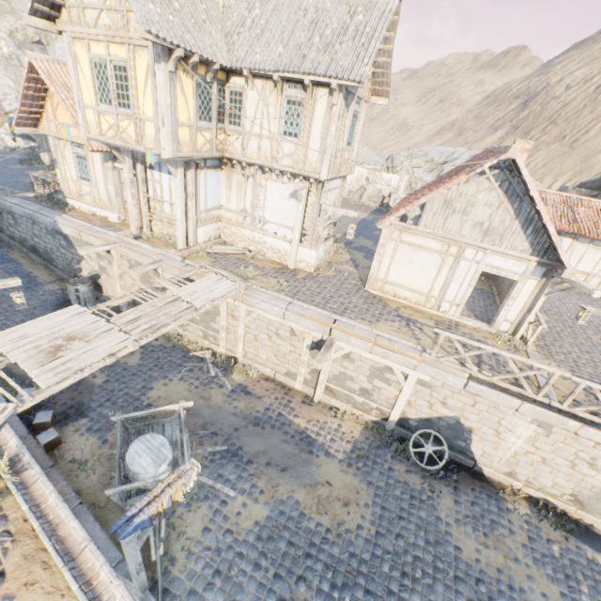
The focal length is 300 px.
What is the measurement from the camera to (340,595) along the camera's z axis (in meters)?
6.79

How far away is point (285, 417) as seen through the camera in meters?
10.7

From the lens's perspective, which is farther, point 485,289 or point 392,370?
point 485,289

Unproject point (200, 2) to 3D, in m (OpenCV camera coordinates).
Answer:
(-3.43, -10.23, 10.31)

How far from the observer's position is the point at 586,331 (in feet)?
42.3

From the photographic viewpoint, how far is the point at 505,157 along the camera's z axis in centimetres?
848

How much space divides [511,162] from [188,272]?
11363 millimetres

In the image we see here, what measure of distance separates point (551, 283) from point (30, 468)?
14.1 m

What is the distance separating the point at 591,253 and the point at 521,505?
48.3 ft

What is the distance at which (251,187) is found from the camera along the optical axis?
13320 mm

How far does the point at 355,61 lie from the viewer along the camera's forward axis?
9.51 meters

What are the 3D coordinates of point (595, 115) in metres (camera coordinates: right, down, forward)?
(43.77, -27.48, 44.53)

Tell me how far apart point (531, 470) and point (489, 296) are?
25.7 feet

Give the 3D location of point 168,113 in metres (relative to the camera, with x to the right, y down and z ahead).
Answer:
(-4.20, -5.96, 9.56)

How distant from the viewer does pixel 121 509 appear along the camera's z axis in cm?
755

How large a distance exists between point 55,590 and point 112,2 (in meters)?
13.4

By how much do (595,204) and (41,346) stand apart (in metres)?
26.4

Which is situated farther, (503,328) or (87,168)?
(87,168)

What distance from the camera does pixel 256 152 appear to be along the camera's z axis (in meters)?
11.9

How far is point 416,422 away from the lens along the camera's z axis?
33.7 feet

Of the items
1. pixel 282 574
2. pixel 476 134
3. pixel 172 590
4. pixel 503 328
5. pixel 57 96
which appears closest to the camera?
pixel 172 590

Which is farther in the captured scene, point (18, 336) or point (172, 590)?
point (18, 336)

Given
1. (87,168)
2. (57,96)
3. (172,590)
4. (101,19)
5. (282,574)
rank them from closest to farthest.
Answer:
1. (172,590)
2. (282,574)
3. (101,19)
4. (57,96)
5. (87,168)
